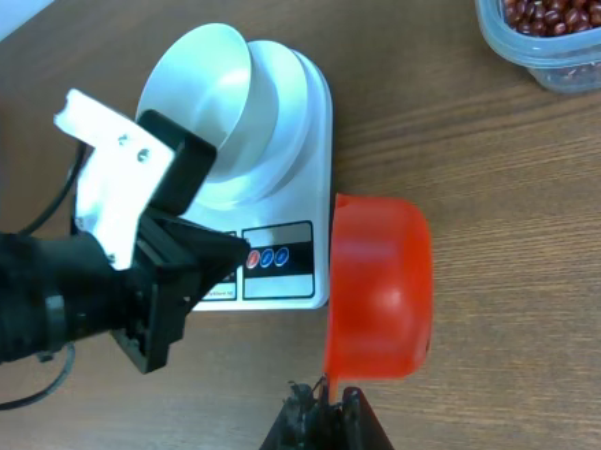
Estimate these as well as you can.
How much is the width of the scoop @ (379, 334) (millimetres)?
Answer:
23
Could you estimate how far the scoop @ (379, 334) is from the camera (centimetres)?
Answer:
9.7
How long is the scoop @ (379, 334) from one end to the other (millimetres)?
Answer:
43
